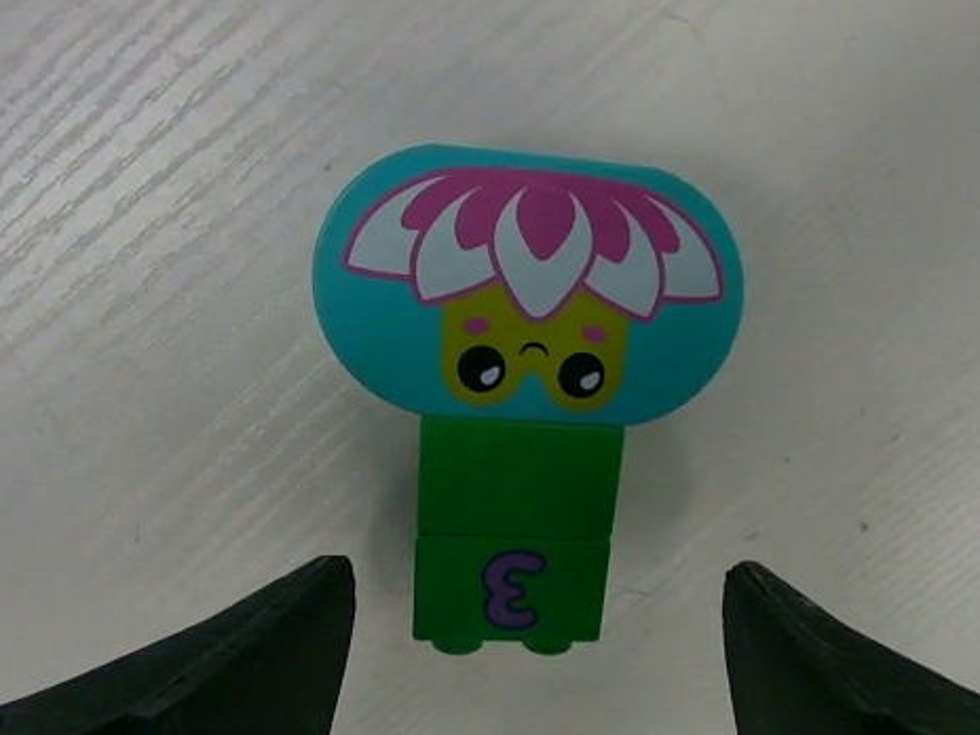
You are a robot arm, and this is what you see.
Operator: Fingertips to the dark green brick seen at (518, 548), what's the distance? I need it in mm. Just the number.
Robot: 19
